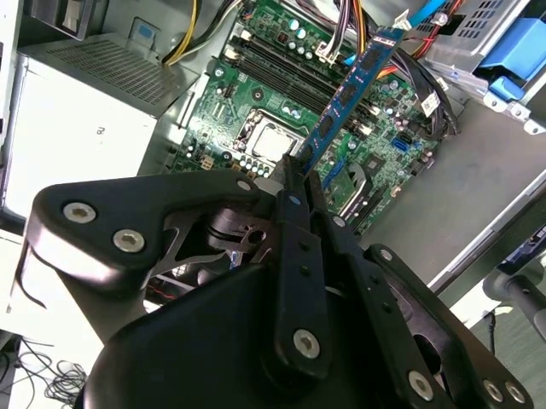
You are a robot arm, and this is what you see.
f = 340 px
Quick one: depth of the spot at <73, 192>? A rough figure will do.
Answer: The spot at <73, 192> sits about 8 centimeters away.
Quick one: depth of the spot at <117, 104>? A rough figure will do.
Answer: The spot at <117, 104> sits about 20 centimeters away.
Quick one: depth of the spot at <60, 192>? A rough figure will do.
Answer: The spot at <60, 192> sits about 7 centimeters away.
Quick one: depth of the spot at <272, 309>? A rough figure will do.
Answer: The spot at <272, 309> sits about 7 centimeters away.
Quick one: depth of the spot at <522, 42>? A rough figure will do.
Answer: The spot at <522, 42> sits about 19 centimeters away.
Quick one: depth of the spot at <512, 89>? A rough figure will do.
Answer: The spot at <512, 89> sits about 20 centimeters away.
